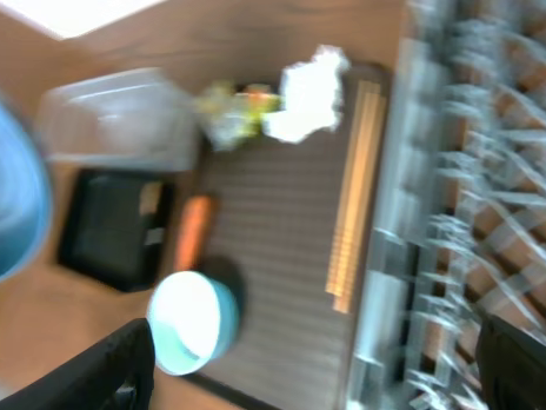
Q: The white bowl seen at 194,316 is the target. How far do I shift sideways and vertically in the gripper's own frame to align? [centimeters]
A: Left: 16.5 centimeters, down: 26.0 centimeters.
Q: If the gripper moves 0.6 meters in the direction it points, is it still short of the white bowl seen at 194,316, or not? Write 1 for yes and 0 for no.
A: 0
